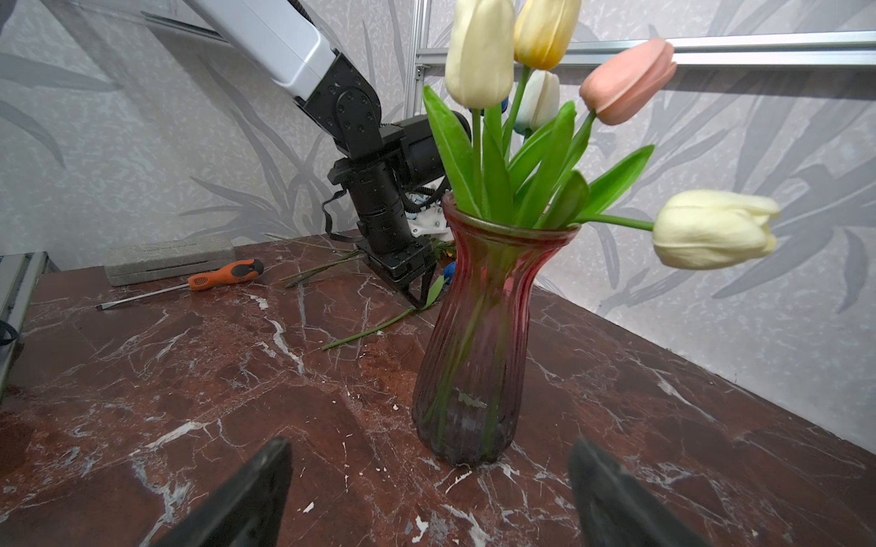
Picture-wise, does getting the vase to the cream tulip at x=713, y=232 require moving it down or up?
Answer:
up
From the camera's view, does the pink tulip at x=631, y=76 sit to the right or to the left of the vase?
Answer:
right
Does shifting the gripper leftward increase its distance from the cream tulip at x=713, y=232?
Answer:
yes
